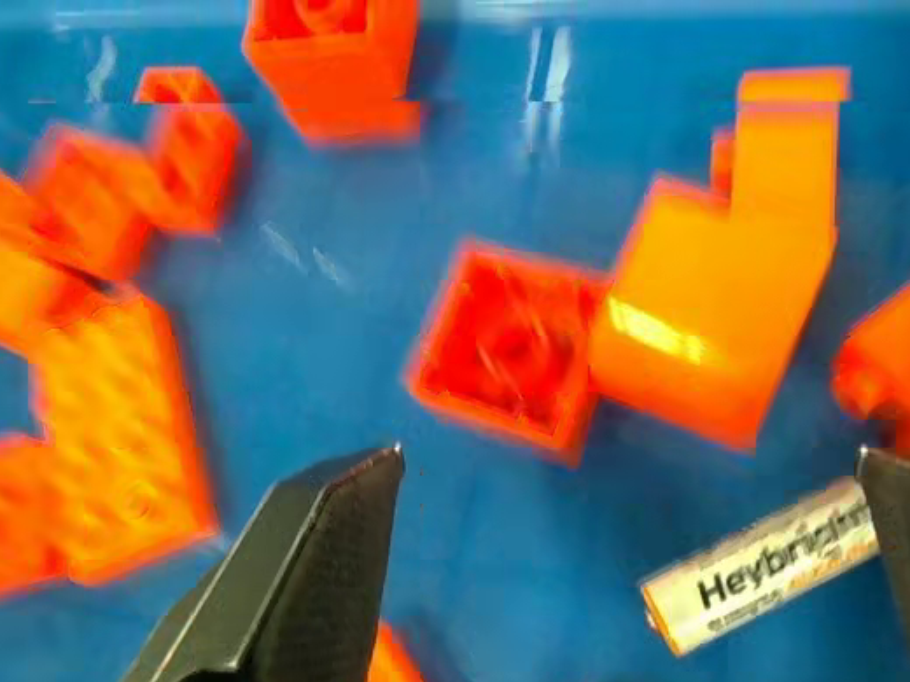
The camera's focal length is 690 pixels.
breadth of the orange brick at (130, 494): 3 centimeters
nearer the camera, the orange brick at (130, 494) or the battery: the battery
